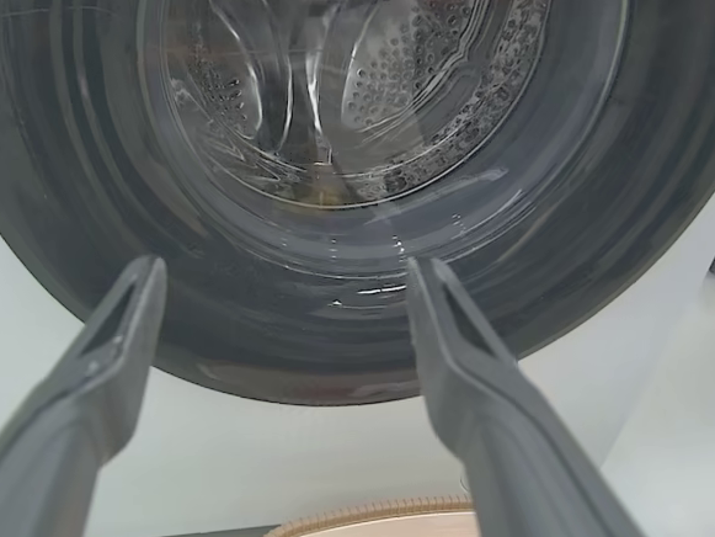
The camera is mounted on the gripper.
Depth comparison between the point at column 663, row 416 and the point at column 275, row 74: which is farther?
The point at column 663, row 416
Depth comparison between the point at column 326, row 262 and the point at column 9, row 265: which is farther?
The point at column 326, row 262
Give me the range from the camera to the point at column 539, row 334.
46.8 centimeters
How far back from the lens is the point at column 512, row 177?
45.8 centimeters
